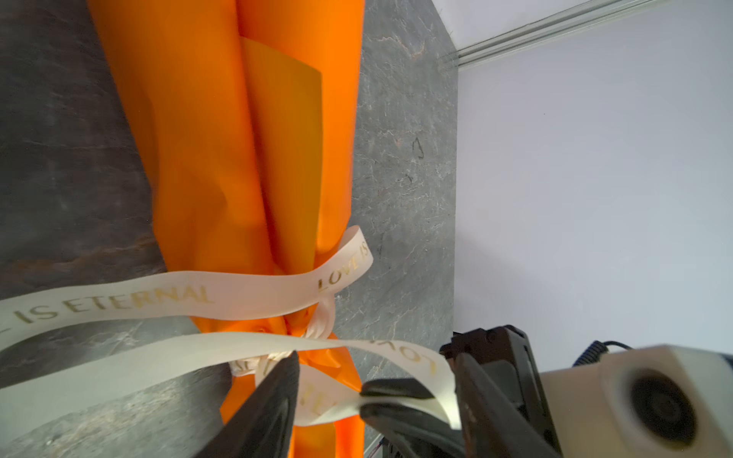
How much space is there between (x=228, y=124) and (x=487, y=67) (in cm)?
76.0

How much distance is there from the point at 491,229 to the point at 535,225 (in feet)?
0.32

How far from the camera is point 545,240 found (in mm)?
618

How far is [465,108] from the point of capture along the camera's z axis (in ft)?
2.33

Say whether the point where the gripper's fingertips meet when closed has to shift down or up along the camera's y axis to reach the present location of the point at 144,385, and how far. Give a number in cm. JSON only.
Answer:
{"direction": "down", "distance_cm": 3.3}

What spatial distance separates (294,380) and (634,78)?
790mm

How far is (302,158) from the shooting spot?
0.11 m

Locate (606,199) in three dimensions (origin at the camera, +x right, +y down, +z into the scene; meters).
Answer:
(0.509, -0.053, 0.557)

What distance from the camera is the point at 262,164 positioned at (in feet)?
0.44

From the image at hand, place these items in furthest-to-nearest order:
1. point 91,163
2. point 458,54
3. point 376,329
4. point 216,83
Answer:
1. point 458,54
2. point 376,329
3. point 91,163
4. point 216,83

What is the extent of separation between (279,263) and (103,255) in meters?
0.09

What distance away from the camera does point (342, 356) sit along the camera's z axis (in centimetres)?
19.4

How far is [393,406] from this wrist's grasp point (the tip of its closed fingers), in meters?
0.04

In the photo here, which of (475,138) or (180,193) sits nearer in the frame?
(180,193)

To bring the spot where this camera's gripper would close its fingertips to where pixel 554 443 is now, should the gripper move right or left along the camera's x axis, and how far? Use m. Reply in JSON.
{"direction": "right", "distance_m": 0.090}

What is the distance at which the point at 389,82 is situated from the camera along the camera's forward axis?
1.249 feet

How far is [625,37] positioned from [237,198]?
31.59 inches

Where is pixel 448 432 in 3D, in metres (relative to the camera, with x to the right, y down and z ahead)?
(0.034, 0.084, 0.112)

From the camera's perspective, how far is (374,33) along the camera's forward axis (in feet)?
1.15

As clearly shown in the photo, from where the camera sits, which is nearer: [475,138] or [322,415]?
[322,415]

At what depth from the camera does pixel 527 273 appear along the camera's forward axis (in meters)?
0.64

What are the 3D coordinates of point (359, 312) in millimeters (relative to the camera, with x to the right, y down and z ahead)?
(-14, 103, 328)

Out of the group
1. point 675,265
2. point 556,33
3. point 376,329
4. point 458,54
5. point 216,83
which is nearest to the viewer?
point 216,83

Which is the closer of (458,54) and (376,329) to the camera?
(376,329)

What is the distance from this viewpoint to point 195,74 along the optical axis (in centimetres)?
10.7

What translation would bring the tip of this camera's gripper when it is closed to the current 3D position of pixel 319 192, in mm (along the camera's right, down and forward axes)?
(-21, -64, 16)

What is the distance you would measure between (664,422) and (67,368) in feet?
0.85
